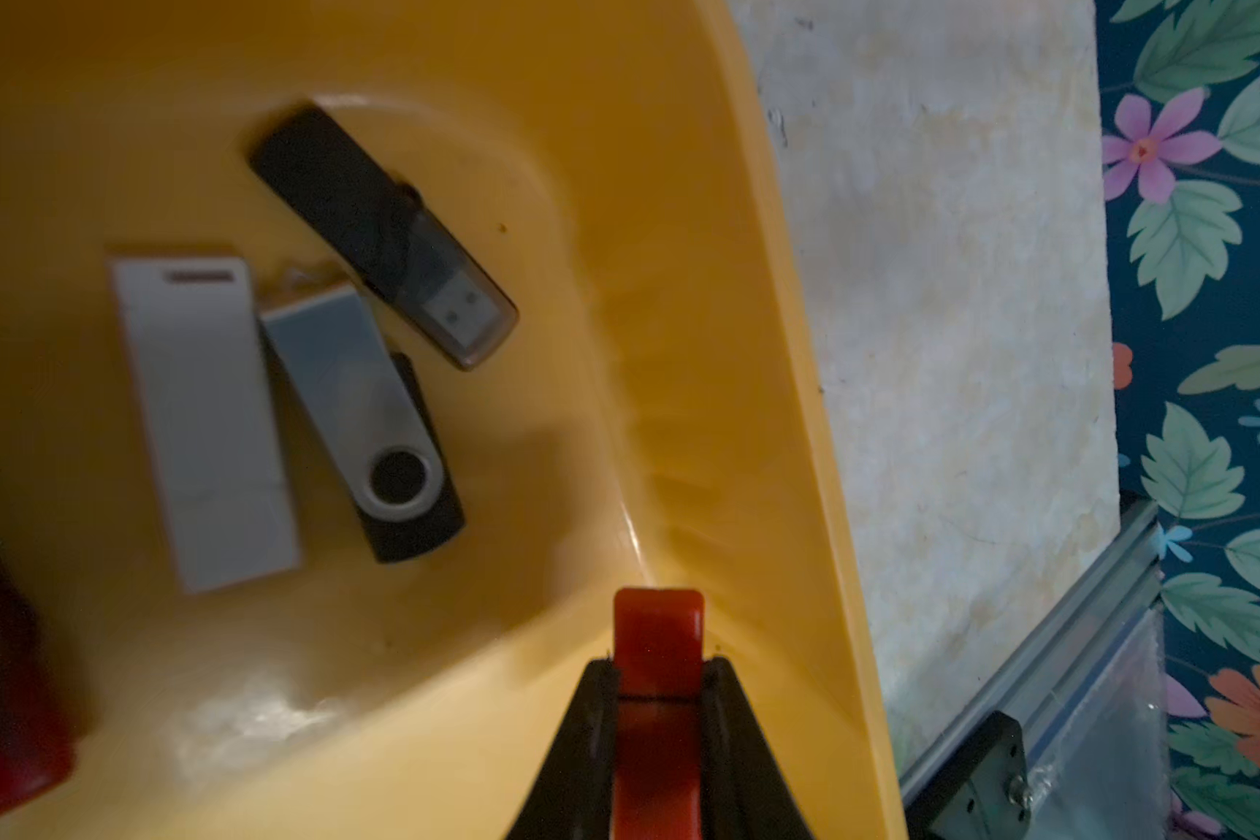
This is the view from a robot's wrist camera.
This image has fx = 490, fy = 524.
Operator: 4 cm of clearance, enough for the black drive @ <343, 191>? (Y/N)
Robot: Y
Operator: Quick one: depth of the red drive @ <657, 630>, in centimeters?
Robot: The distance from the camera to the red drive @ <657, 630> is 8.6 cm.
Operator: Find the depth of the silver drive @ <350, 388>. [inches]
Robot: In camera coordinates, the silver drive @ <350, 388> has a depth of 3.8 in.
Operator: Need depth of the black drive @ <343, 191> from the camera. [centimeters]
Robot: Measured from the camera, the black drive @ <343, 191> is 9.7 cm away.
